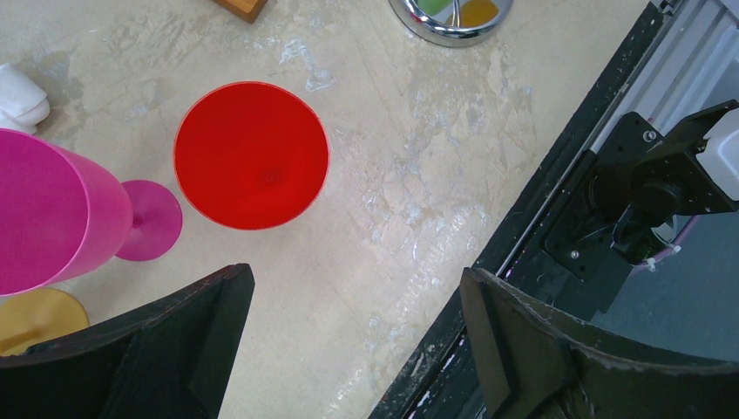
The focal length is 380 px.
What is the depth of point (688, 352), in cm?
43.8
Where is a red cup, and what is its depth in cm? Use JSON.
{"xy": [253, 141], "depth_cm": 26.6}
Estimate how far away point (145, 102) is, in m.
0.350
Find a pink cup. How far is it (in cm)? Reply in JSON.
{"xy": [77, 218], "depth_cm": 27.3}
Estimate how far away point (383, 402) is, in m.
0.381
